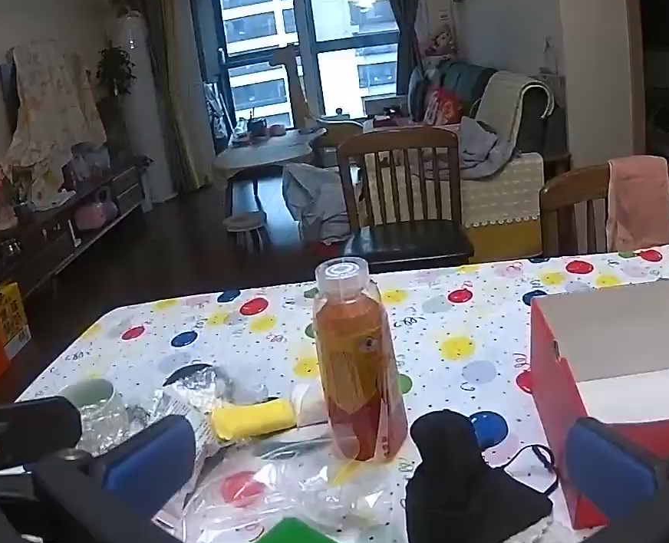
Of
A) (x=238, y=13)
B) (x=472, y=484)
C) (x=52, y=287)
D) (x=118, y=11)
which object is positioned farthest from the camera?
(x=238, y=13)

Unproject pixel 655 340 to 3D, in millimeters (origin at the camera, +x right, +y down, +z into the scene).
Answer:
(323, 69, 511)

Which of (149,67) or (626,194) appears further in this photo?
(149,67)

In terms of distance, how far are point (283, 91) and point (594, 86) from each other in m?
3.310

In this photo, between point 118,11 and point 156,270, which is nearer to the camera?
point 156,270

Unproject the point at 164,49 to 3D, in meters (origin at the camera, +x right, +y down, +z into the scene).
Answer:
(-1.488, -1.902, 4.523)

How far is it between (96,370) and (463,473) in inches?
21.97

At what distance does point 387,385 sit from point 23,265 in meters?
2.931

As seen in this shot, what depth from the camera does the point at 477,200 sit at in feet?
6.768

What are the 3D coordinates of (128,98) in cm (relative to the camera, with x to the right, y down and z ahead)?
(-174.1, -144.2, 443.0)

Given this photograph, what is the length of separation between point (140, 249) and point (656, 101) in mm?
3662

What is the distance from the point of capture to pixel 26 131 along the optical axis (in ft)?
10.501

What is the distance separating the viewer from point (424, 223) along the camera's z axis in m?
2.028

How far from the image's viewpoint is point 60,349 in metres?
2.474

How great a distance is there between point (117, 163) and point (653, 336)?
439.6cm

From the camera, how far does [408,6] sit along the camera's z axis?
4.434 meters

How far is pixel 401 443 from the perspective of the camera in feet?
1.648

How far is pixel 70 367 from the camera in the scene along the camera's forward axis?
0.754 meters

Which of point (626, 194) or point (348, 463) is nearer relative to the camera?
point (348, 463)

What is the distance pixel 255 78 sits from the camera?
4.881 meters

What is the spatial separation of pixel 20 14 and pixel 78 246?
1.696 metres

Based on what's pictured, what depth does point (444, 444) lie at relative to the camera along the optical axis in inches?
14.90

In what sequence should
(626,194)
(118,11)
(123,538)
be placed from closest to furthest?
(123,538), (626,194), (118,11)
